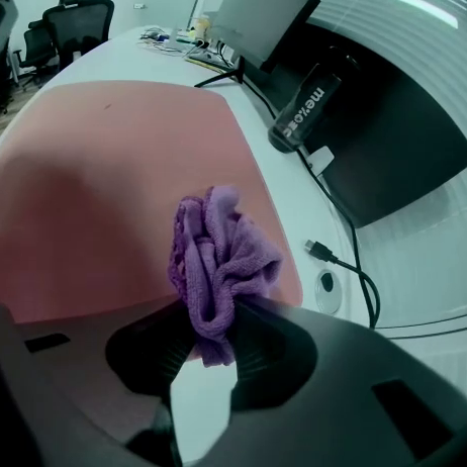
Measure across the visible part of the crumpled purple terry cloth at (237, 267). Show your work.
Physical size ≈ 7.4 cm
Endpoints: (177, 292), (280, 251)
Apparent size = √((280 - 177)² + (292 - 251)²) = 111 px
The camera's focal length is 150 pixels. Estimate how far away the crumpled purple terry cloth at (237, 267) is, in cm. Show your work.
Distance = focal length · physical size / apparent size = 150 · 7.4 / 111 = 10.0 cm
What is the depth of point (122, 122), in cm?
17.1
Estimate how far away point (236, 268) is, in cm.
9.5
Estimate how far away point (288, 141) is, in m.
0.242
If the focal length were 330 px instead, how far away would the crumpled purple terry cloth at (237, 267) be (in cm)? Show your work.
Distance = focal length · physical size / apparent size = 330 · 7.4 / 111 = 22.0 cm
